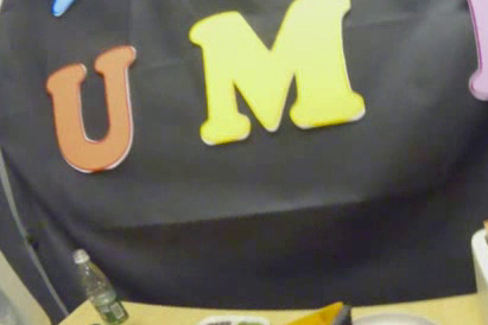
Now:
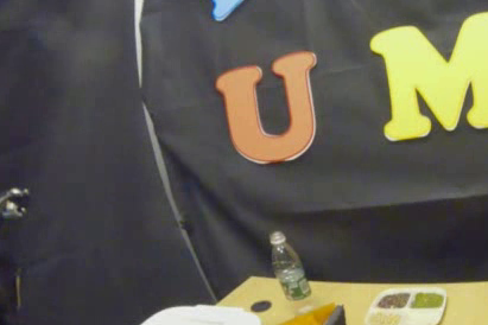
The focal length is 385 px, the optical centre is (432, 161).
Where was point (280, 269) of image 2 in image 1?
[95, 292]
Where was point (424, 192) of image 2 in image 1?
[243, 205]
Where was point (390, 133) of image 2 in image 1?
[206, 135]
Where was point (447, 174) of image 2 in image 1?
[274, 183]
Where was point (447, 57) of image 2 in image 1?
[269, 45]
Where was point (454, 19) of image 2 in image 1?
[281, 2]
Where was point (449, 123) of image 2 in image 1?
[270, 123]
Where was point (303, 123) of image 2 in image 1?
[121, 126]
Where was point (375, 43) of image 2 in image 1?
[194, 32]
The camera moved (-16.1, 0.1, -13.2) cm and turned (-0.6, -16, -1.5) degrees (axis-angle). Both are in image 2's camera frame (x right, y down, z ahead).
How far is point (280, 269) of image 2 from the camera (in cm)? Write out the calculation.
Same point in image 1: (95, 292)
Lens distortion: too large to triangulate
Depth by eye: about 73.1 cm
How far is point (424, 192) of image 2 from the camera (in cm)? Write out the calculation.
Same point in image 1: (243, 205)
Lens distortion: too large to triangulate
Depth by eye: about 94.8 cm
